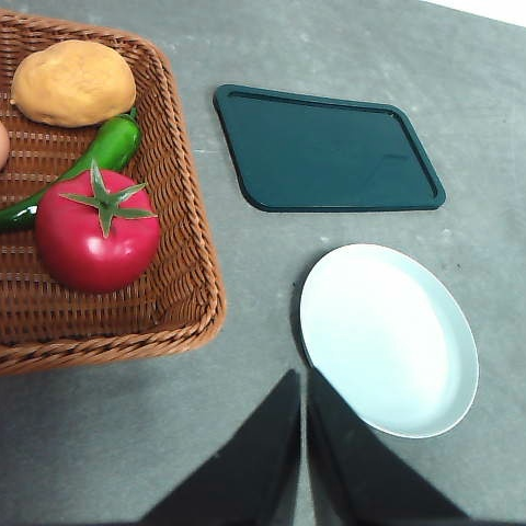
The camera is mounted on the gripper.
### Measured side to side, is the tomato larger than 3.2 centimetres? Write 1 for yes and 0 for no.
1

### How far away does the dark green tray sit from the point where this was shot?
Approx. 57.1 centimetres.

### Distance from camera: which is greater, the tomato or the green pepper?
The green pepper.

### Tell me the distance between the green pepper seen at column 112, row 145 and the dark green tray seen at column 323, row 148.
Approx. 25.0 centimetres.

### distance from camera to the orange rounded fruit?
Approx. 37.8 centimetres.

